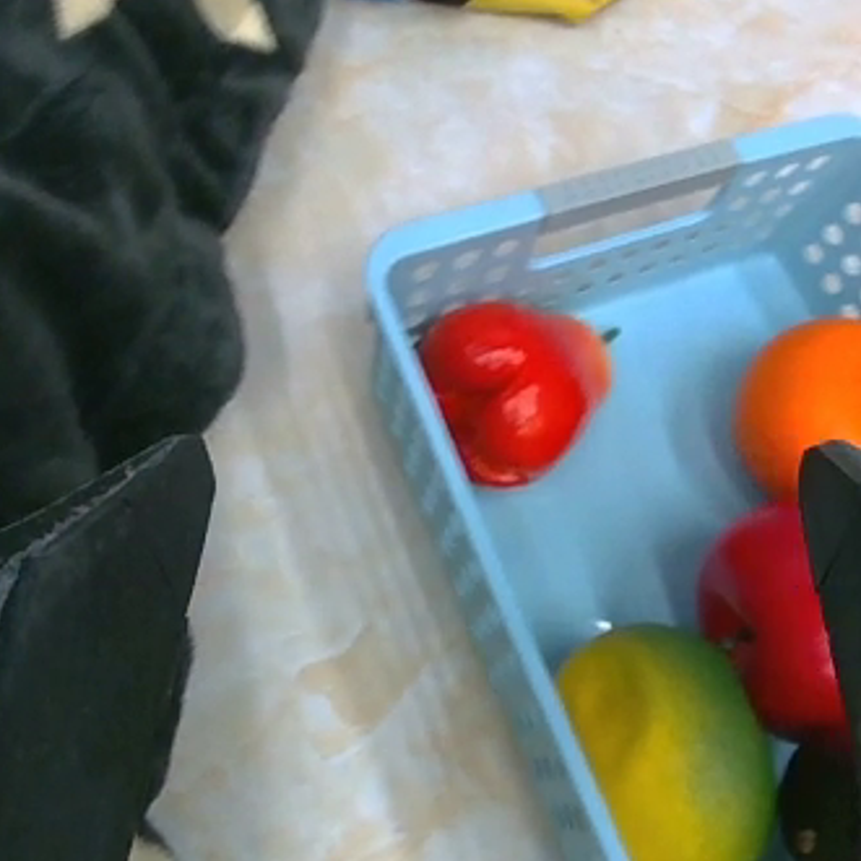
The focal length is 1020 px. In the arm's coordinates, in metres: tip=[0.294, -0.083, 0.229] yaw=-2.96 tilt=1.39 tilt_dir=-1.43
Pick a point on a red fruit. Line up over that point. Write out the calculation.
Red fruit: pixel (755, 596)
Where the gripper would land: (383, 710)
Offset right in the image ≈ 0.108 m
Offset up in the image ≈ 0.027 m
Image right, in the arm's axes = (cos(yaw), sin(yaw)) = (cos(-2.96), sin(-2.96)) = (-0.984, -0.181)
Image up, in the arm's axes = (-sin(yaw), cos(yaw)) = (0.181, -0.984)
Move = offset right · image right + offset up · image up = 0.108 · (-0.984, -0.181) + 0.027 · (0.181, -0.984) = (-0.101, -0.046) m
New position = tip + move = (0.294, -0.083) + (-0.101, -0.046) = (0.193, -0.129) m
Distance to move = √((-0.101)² + (-0.046)²) = 0.111 m
Lined up already (within 0.02 m)? 0.111 ≥ 0.02, so no
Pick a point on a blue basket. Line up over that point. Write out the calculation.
Blue basket: pixel (698, 251)
Where the gripper would land: (383, 710)
Offset right in the image ≈ 0.114 m
Offset up in the image ≈ 0.175 m
Image right, in the arm's axes = (cos(yaw), sin(yaw)) = (cos(-2.96), sin(-2.96)) = (-0.984, -0.181)
Image up, in the arm's axes = (-sin(yaw), cos(yaw)) = (0.181, -0.984)
Move = offset right · image right + offset up · image up = 0.114 · (-0.984, -0.181) + 0.175 · (0.181, -0.984) = (-0.081, -0.193) m
New position = tip + move = (0.294, -0.083) + (-0.081, -0.193) = (0.213, -0.276) m
Distance to move = √((-0.081)² + (-0.193)²) = 0.209 m
Lined up already (within 0.02 m)? 0.209 ≥ 0.02, so no
